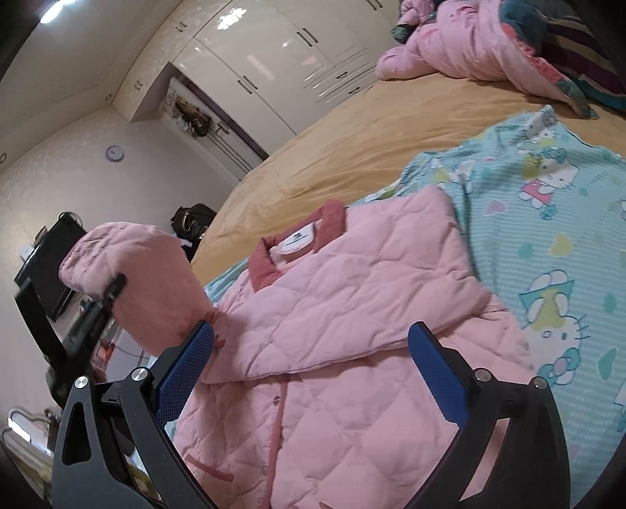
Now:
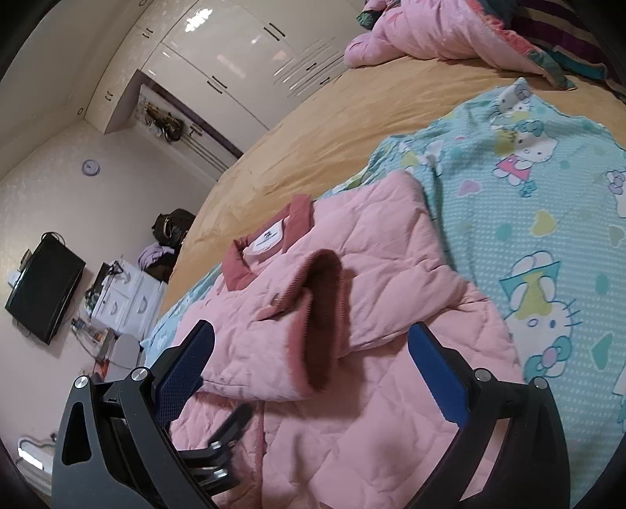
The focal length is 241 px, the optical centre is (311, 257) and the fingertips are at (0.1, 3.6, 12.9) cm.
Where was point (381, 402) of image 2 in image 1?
[407, 401]
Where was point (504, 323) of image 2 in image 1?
[522, 332]
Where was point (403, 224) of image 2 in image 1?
[437, 236]
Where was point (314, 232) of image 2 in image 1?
[348, 237]
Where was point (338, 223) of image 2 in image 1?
[374, 230]
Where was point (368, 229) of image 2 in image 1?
[405, 238]
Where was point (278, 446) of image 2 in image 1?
[295, 441]
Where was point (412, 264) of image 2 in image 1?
[442, 274]
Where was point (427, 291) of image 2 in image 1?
[455, 298]
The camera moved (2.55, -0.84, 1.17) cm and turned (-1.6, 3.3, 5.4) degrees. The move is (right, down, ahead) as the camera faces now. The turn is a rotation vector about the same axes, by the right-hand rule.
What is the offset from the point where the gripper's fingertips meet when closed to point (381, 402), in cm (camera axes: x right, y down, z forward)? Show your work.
In image 1: (407, 401)
Lens distortion: large, but it has little effect on this depth
Without the rotation = (407, 401) rotated by (1.6, -3.3, -5.4) degrees = (402, 380)
Shift in y = 380 - 402 = -22 px
Pixels from centre = 380 - 257 = 123 px
Depth = (focal length * move down - pixels from centre * move ahead) / shift = (241 * (-0.84) - 123 * 1.17) / (-22) = (-202.44 - 143.91) / (-22) = -346.35 / (-22) = 15.7 cm
Right of the camera: about 5.4 cm
Down from the camera: about 11.3 cm
From the fingertips = (right, down, depth) - fingertips = (5.4, 11.3, 15.7) - (0.1, 3.6, 12.9) = (5.3, 7.7, 2.8) cm
If I closed now, would that point be between the fingertips? no
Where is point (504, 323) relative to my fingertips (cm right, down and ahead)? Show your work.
In image 1: (522, 332)
Lens distortion: too large to triangulate
Estimated depth: about 15.0 cm
Right of the camera: about 16.5 cm
Down from the camera: about 5.6 cm
From the fingertips = (right, down, depth) - fingertips = (16.5, 5.6, 15.0) - (0.1, 3.6, 12.9) = (16.4, 2.0, 2.1) cm
If I closed now, would that point be between the fingertips? no
